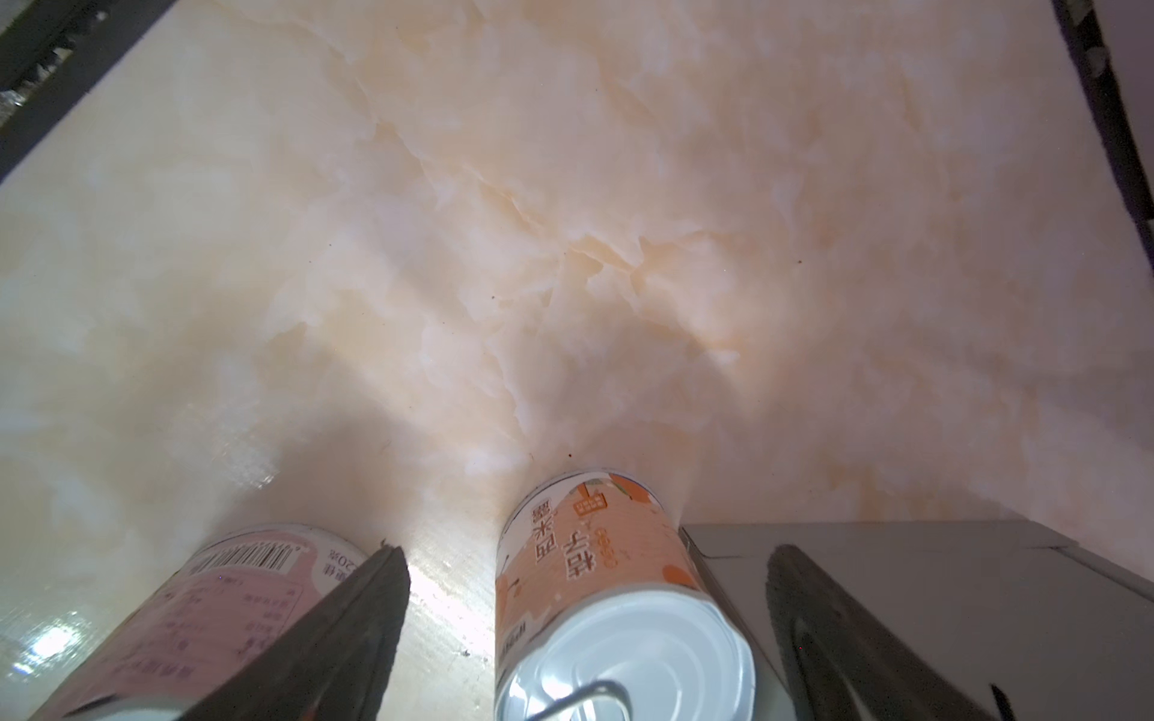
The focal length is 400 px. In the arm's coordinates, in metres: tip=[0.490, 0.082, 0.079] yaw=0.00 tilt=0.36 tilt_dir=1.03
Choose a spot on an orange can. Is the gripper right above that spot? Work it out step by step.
Orange can: pixel (600, 599)
Where the gripper would land: (547, 454)
Error right in the picture ≈ 0.007 m
Error up in the picture ≈ -0.016 m
Picture right, in the arm's axes = (cos(yaw), sin(yaw)) = (cos(0.00), sin(0.00)) = (1.000, 0.000)
Picture up, in the arm's axes = (-sin(yaw), cos(yaw)) = (0.000, 1.000)
Move = error right × picture right + error up × picture up = 0.007 × (1.000, 0.000) + (-0.016) × (0.000, 1.000) = (0.007, -0.016) m
New position = tip + move = (0.490, 0.082) + (0.007, -0.016) = (0.497, 0.066) m
Length of the move = √(0.007² + (-0.016)²) = 0.017 m
Lined up (within 0.02 m)? 0.017 < 0.02, so yes
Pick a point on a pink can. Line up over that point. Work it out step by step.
Pink can: pixel (238, 599)
Where the gripper would land: (547, 454)
Error right in the picture ≈ -0.092 m
Error up in the picture ≈ -0.020 m
Picture right, in the arm's axes = (cos(yaw), sin(yaw)) = (cos(0.00), sin(0.00)) = (1.000, 0.000)
Picture up, in the arm's axes = (-sin(yaw), cos(yaw)) = (0.000, 1.000)
Move = error right × picture right + error up × picture up = -0.092 × (1.000, 0.000) + (-0.020) × (0.000, 1.000) = (-0.092, -0.020) m
New position = tip + move = (0.490, 0.082) + (-0.092, -0.020) = (0.398, 0.062) m
Length of the move = √((-0.092)² + (-0.020)²) = 0.094 m
Lined up before moving (within 0.02 m)? 0.094 ≥ 0.02, so no
